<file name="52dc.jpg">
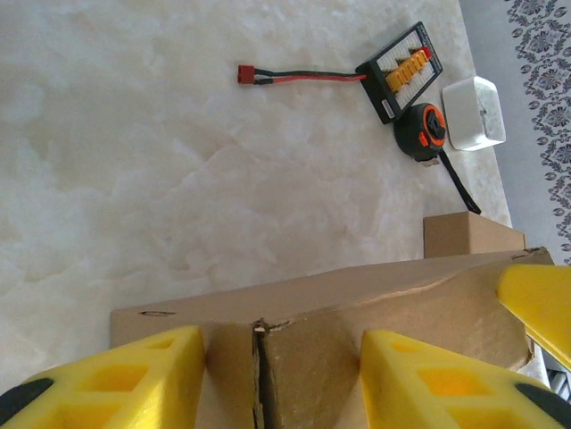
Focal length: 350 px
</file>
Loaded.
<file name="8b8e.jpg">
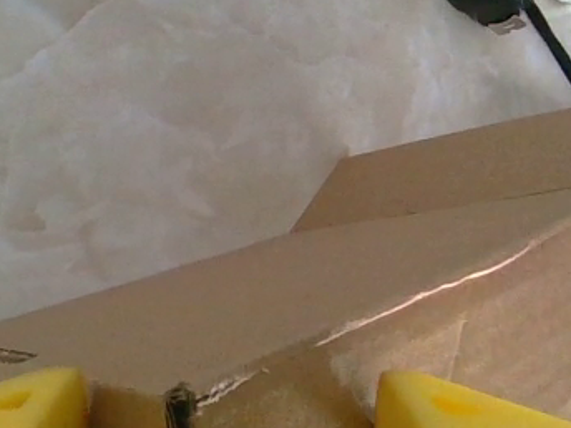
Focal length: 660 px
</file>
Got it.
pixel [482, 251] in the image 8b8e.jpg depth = 5 inches
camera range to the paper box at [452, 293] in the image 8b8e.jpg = 4 inches
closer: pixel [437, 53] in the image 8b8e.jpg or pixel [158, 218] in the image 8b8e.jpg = pixel [158, 218] in the image 8b8e.jpg
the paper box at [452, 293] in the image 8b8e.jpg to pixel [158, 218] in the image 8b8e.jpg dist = 6 inches
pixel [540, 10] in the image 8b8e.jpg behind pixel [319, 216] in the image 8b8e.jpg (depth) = 7 inches
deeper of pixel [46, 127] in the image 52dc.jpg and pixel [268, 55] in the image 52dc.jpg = pixel [268, 55] in the image 52dc.jpg
